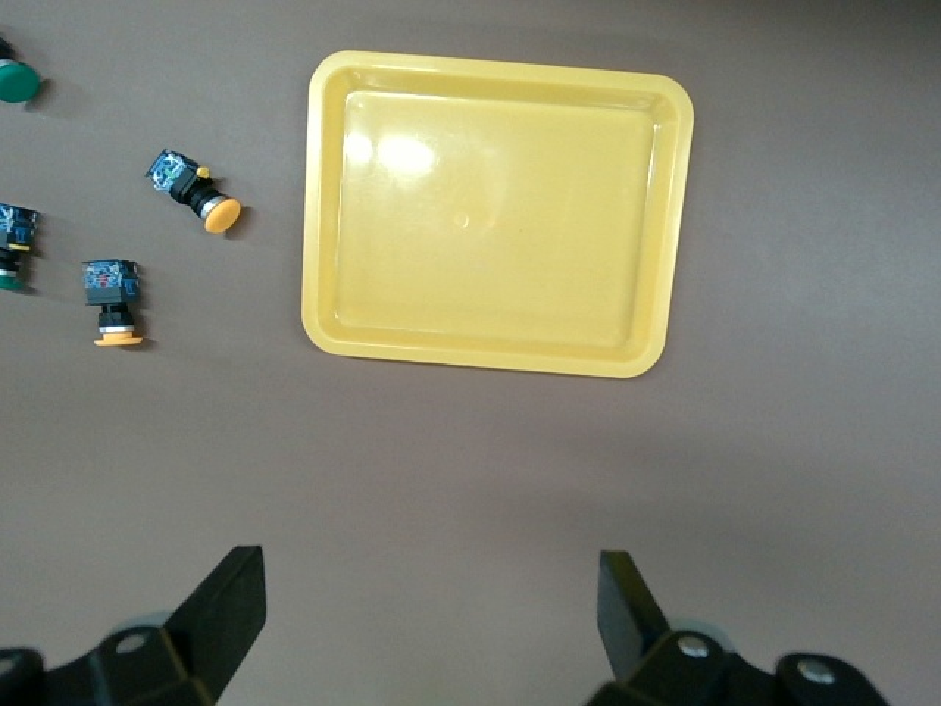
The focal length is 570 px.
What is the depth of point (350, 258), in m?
0.541
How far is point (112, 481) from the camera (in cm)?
58.2
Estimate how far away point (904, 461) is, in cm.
56.4
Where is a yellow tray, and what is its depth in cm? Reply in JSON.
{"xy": [494, 205], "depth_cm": 53.1}
